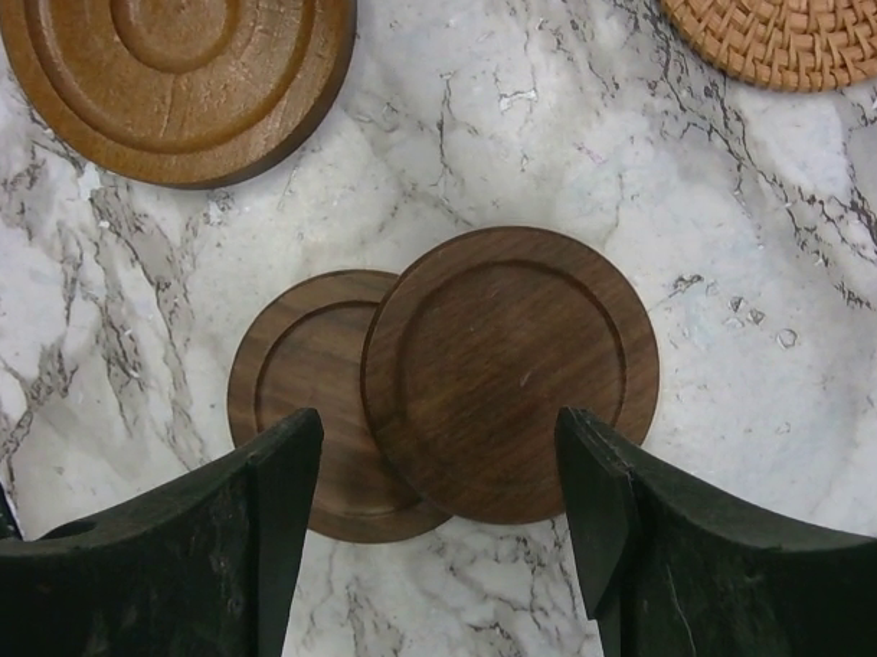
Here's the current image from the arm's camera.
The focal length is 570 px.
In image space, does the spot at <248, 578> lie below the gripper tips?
yes
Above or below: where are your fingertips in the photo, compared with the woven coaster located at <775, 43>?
below
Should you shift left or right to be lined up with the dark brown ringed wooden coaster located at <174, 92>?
left
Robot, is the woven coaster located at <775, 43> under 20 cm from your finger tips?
yes
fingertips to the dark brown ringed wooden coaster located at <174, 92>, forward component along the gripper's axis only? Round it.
9 cm
